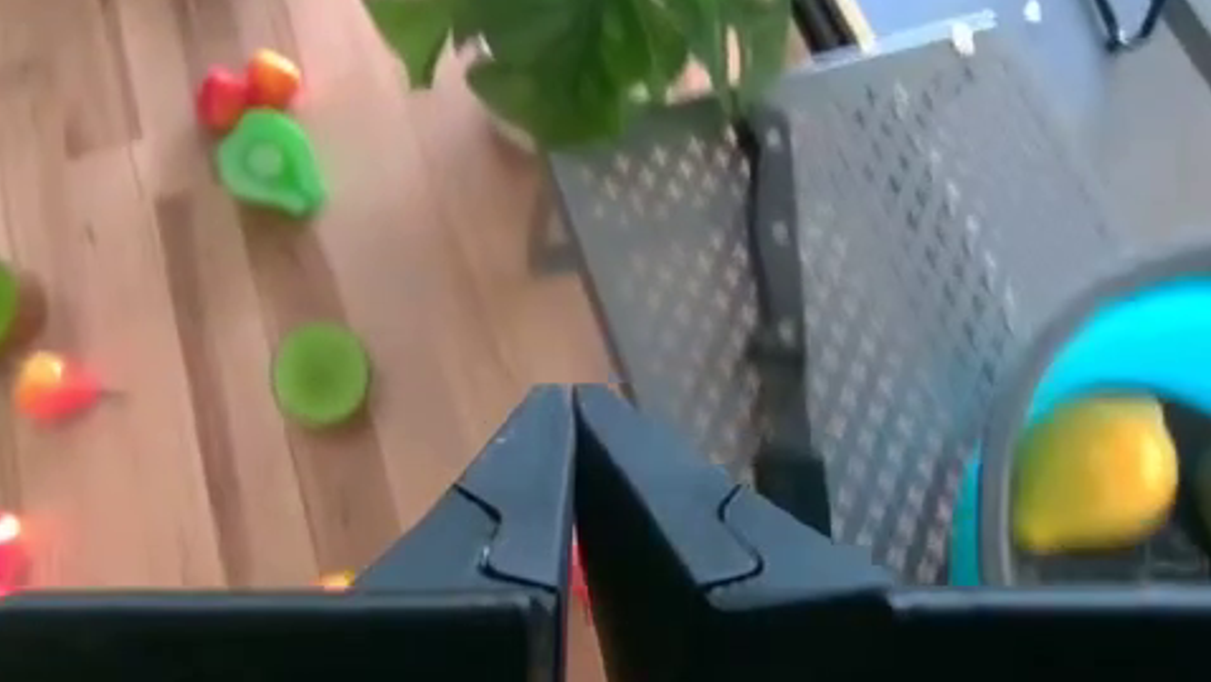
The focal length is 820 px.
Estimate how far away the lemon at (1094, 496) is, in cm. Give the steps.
Physical size ≈ 5.1 cm
Opposite edges: (1094, 394), (1094, 553)
Apparent size = 553 - 394 = 159 px
Depth = focal length · physical size / apparent size = 820 · 5.1 / 159 = 26.3 cm
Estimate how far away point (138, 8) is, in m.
0.503
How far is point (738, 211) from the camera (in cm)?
32.2
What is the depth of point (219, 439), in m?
0.416
